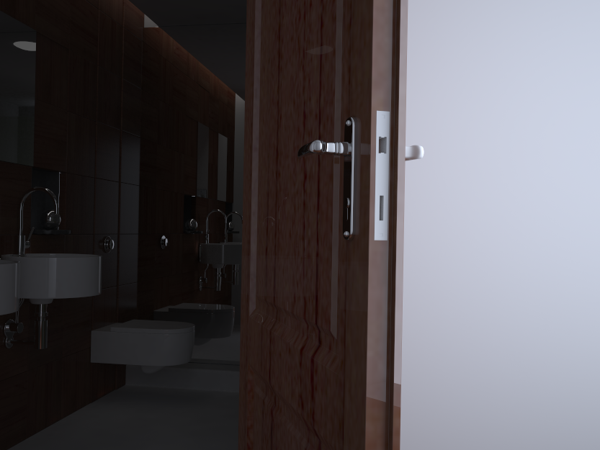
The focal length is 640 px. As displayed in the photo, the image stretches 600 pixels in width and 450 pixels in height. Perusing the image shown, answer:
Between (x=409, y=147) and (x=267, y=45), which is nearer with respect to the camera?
(x=409, y=147)

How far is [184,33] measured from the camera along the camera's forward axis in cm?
414

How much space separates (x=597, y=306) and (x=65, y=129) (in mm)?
2737

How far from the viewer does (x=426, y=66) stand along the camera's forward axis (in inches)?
52.1

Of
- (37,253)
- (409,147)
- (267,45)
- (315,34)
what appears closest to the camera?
(409,147)

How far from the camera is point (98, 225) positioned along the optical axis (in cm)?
361

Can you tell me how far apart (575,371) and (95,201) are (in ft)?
9.46

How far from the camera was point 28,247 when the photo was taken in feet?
9.25

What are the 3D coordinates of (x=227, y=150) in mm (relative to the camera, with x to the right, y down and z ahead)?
(-463, -476, 4087)

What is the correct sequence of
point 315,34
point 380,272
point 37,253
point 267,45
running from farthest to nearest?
1. point 37,253
2. point 267,45
3. point 315,34
4. point 380,272

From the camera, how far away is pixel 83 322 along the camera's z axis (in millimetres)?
3469

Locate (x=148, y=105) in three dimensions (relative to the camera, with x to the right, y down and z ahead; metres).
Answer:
(-0.99, -0.79, 4.17)

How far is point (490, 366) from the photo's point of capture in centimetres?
130

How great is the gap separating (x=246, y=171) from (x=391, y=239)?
0.65 meters

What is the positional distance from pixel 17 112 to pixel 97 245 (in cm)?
101

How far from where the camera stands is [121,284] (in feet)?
12.8

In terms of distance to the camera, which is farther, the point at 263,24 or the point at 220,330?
the point at 220,330

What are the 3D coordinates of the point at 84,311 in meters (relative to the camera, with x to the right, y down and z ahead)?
(-1.18, 0.47, 3.47)

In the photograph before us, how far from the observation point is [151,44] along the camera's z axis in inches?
164

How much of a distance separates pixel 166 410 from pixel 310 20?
298 cm

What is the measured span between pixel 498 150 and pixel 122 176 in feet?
9.85

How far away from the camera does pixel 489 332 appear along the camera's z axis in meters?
1.30

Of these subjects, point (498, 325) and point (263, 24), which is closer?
point (263, 24)
